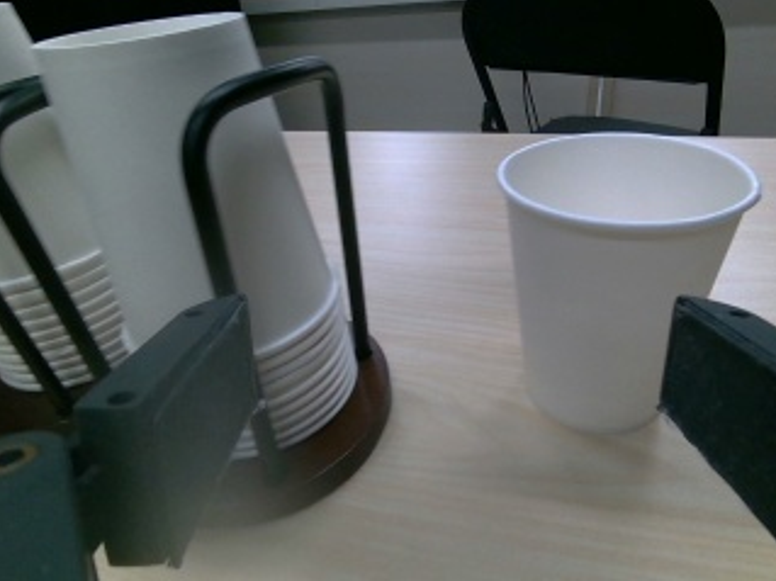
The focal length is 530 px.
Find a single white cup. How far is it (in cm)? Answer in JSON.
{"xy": [619, 273], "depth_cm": 14.7}
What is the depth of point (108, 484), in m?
0.064
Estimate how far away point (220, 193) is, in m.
0.139
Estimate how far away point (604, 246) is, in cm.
14.3
